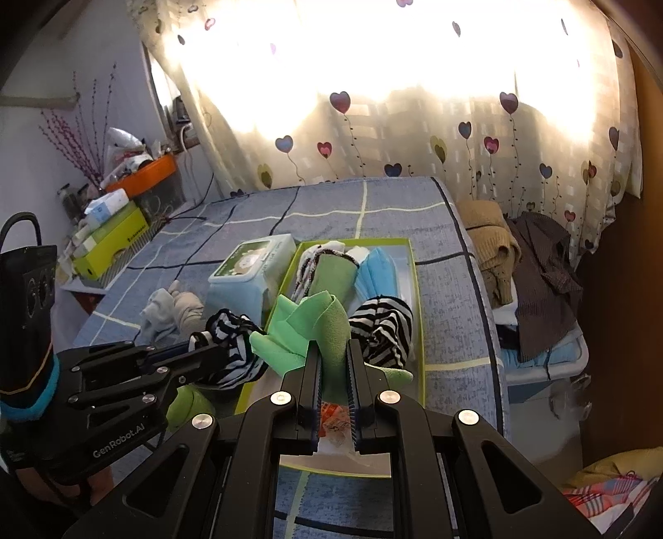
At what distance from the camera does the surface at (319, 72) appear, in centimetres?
49.1cm
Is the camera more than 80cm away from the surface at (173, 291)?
no
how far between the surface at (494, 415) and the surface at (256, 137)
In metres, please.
0.744m
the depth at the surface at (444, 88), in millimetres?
435mm
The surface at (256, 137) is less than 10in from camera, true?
no
